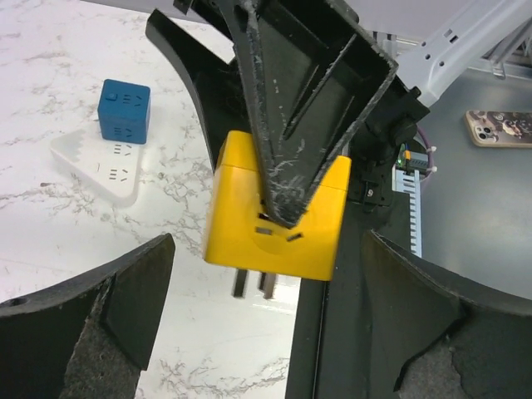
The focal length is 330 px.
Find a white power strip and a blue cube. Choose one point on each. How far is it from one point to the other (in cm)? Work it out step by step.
White power strip: pixel (105, 164), depth ≈ 44.3 cm
Blue cube: pixel (125, 101), depth ≈ 42.5 cm
Difference in the image plane ≈ 8.7 cm
Depth difference = 44.3 − 42.5 = 1.8 cm
Total distance = √(difference in the image plane² + depth difference²) = √(8.7² + 1.8²) = 8.9 cm
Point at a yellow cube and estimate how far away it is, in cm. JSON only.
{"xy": [243, 240], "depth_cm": 13.5}
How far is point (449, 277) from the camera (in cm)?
9.2
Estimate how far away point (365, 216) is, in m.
0.48
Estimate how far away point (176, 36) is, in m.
0.18
